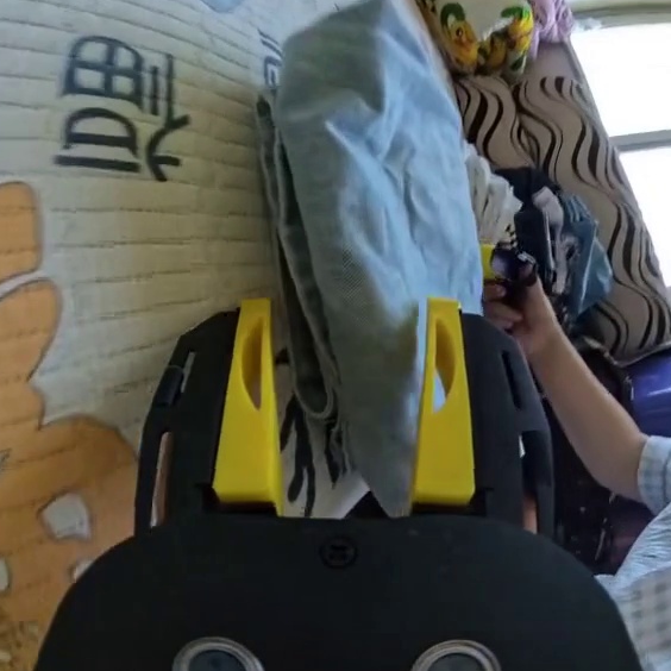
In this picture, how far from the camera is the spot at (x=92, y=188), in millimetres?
The camera is 117 mm from the spot at (x=92, y=188).

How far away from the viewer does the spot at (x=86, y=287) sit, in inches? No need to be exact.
Its depth is about 5 in.

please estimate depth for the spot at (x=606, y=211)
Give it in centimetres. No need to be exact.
Looks like 93 cm.

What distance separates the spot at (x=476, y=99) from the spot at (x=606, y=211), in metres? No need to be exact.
It's about 0.67 m.

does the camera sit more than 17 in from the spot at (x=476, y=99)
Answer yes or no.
yes

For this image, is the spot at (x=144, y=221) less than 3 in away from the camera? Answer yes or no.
no

